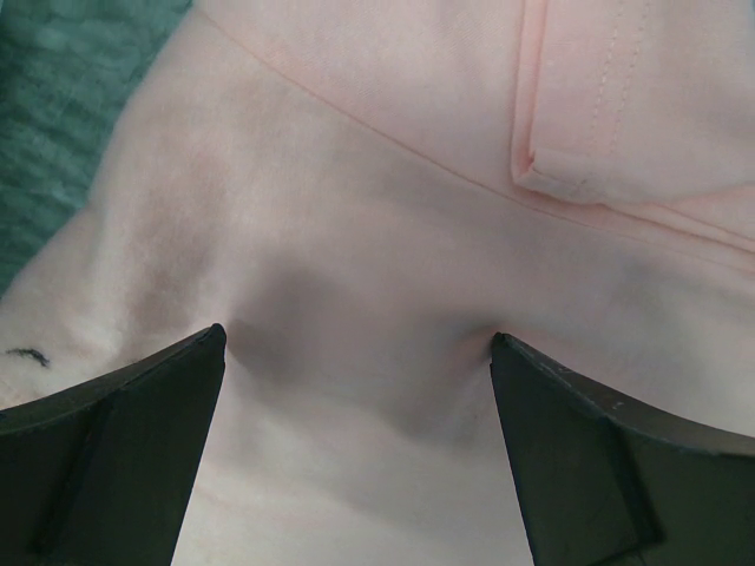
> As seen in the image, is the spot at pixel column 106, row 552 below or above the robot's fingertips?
below
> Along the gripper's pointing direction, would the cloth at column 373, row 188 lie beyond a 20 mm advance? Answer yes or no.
yes
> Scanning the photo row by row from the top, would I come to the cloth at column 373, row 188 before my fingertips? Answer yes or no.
yes
